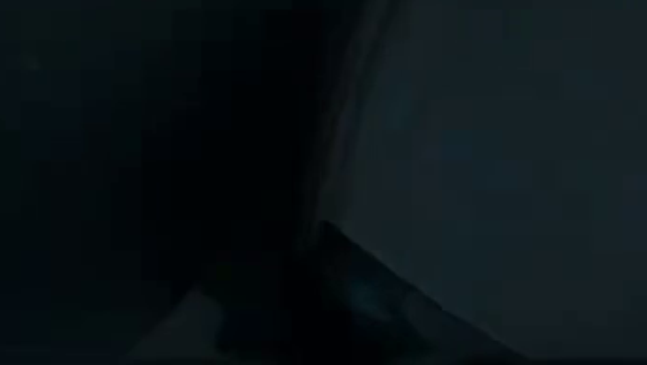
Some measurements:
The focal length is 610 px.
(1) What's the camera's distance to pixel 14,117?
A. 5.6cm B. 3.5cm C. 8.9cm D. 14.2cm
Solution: D
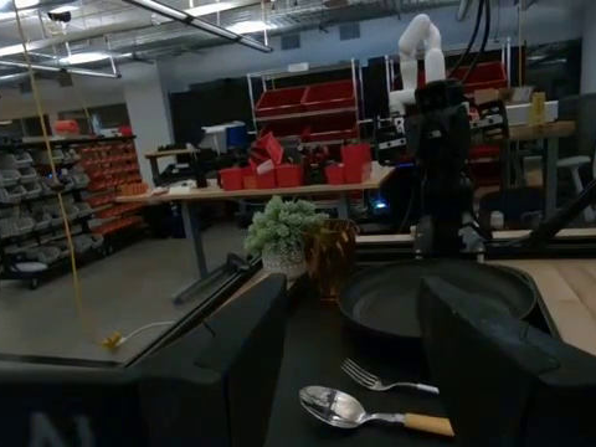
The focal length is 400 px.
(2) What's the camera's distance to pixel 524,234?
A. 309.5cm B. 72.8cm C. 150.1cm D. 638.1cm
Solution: B
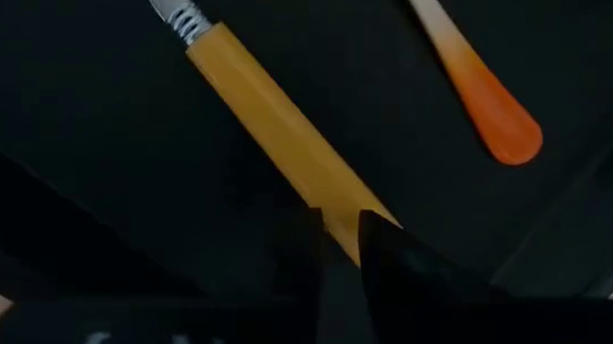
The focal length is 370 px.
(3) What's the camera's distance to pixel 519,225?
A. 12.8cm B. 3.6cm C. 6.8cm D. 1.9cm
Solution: A
